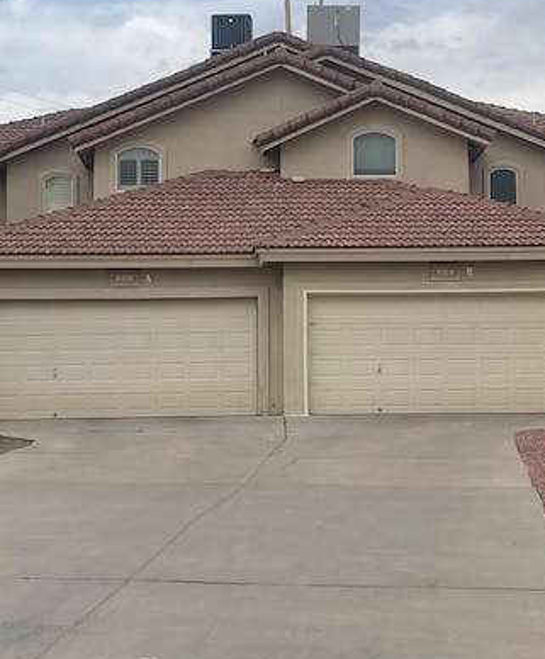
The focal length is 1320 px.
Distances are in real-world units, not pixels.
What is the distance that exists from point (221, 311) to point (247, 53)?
8.26 m

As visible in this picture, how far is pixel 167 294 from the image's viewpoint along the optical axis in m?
22.7

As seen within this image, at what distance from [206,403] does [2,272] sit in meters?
4.11

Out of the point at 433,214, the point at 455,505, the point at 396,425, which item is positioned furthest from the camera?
the point at 433,214

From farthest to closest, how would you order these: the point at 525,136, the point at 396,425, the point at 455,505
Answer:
the point at 525,136, the point at 396,425, the point at 455,505

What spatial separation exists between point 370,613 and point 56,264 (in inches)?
600

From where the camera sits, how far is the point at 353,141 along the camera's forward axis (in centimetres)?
2640

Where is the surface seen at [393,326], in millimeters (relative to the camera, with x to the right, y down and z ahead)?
(2047, -47, 22469)

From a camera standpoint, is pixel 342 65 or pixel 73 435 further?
pixel 342 65

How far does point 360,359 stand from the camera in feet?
73.6

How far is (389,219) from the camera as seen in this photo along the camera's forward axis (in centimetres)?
2330

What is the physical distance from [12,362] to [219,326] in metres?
3.55

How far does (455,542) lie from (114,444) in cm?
809

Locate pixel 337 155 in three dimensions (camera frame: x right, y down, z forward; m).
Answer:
(1.30, -3.50, 26.38)

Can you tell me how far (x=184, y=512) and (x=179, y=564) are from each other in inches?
91.1

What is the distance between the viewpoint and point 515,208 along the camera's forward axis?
24.3m

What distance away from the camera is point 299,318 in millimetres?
22301

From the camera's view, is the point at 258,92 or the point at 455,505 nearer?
the point at 455,505

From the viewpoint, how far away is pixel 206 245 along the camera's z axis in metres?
22.6

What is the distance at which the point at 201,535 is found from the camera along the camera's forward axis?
10.3m

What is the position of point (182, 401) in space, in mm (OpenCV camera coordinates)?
(-1530, 1218, 22720)

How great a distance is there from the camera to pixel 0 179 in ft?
101

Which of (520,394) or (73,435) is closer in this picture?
(73,435)
